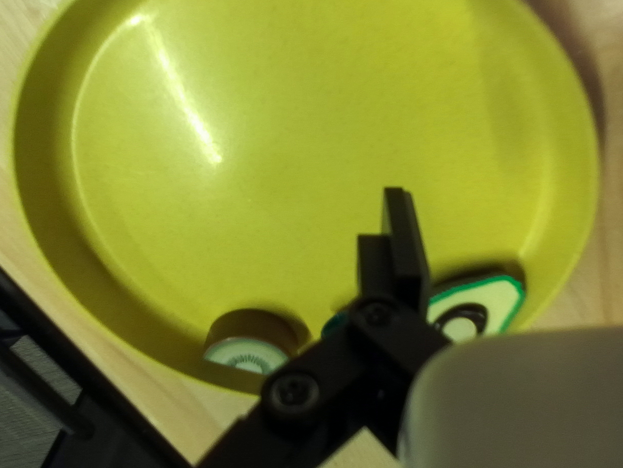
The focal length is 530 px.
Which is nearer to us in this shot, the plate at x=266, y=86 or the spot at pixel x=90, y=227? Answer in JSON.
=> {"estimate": "plate at x=266, y=86"}
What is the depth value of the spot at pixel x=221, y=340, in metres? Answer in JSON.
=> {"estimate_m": 0.286}
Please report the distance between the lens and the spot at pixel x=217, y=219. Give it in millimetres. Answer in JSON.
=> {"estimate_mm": 266}
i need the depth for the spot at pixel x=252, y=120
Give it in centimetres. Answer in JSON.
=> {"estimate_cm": 23.5}
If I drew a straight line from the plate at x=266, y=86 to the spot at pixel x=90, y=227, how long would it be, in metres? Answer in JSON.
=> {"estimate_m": 0.116}
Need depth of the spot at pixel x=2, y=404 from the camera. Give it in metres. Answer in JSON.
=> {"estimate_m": 1.947}
